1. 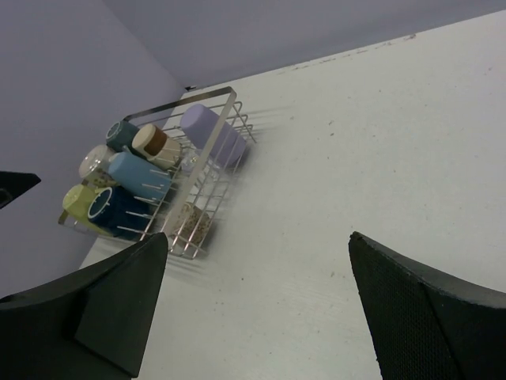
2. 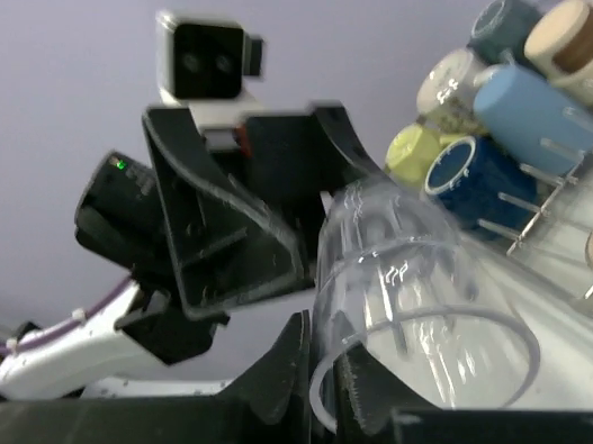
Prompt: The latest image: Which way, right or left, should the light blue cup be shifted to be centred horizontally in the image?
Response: left

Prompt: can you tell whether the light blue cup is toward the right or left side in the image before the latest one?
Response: left

